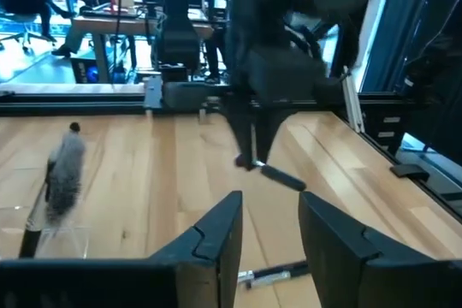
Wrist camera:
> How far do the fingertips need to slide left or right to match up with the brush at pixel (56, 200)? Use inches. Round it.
The left-right offset of the brush at pixel (56, 200) with respect to the end effector is 6 in left.
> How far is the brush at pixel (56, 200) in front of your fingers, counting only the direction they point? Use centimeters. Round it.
Depth-wise, along the approach, the brush at pixel (56, 200) lies in front of the fingers by 7 cm.
